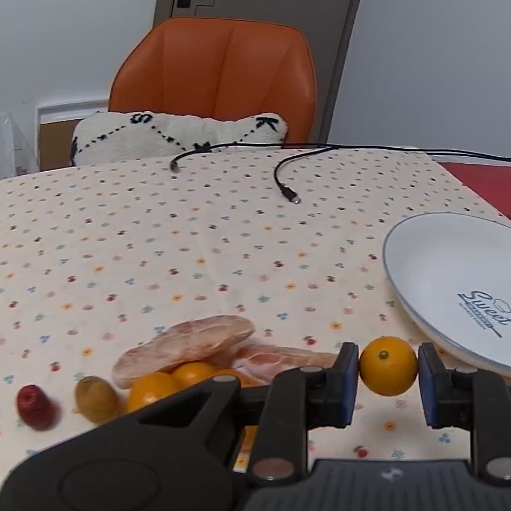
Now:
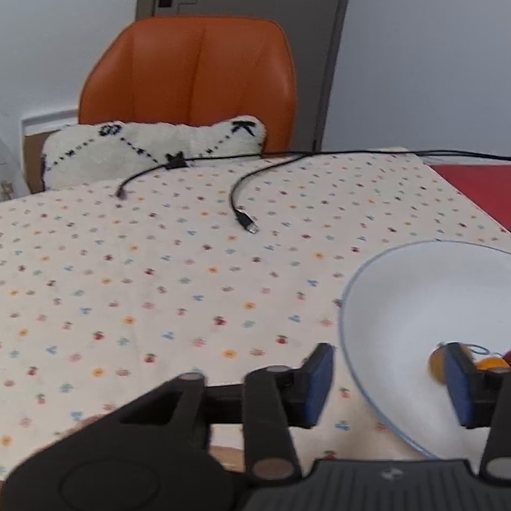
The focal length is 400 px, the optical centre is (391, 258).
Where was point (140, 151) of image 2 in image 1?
[170, 139]
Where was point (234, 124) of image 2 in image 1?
[259, 120]
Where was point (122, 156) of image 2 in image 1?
[153, 143]
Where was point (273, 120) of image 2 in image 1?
[294, 118]
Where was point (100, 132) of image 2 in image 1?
[132, 120]
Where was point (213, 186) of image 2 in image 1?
[256, 167]
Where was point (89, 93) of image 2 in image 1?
[120, 84]
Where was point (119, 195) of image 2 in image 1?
[173, 169]
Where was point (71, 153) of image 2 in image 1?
[103, 137]
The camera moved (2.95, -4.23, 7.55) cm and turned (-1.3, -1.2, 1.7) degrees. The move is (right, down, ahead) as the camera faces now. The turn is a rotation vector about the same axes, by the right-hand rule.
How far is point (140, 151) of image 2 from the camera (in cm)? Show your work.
In image 1: (170, 139)
Lens distortion: too large to triangulate
Estimated depth ~ 61.1 cm
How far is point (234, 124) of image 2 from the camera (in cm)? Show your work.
In image 1: (259, 120)
Lens distortion: too large to triangulate
Estimated depth ~ 67.8 cm
